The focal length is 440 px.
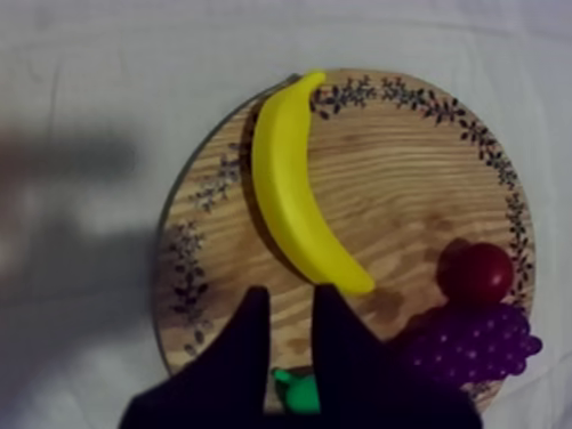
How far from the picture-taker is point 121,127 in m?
0.286

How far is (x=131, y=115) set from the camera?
28.9 cm

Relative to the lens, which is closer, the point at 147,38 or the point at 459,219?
the point at 147,38

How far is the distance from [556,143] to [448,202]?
17.8cm

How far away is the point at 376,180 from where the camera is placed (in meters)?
0.335

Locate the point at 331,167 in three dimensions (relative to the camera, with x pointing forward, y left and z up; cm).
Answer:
(32.3, -3.4, 3.5)

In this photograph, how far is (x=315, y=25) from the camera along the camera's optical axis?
331 mm

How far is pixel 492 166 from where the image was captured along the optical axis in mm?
364

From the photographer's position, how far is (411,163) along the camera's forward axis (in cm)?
34.4

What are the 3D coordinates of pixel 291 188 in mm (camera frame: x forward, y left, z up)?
(273, -4, 16)

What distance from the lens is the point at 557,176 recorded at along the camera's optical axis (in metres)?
0.403

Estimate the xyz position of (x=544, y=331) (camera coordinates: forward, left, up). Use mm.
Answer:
(381, -262, -118)

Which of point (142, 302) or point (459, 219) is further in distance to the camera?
point (459, 219)

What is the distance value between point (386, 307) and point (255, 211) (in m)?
0.128

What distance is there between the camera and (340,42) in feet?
1.104

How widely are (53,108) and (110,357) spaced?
17.8 cm

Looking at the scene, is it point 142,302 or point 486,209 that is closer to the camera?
point 142,302

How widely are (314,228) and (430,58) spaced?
204 millimetres

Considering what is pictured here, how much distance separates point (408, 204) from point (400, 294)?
0.072m

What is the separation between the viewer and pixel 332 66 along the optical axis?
0.332 metres

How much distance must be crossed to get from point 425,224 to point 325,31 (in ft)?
0.576
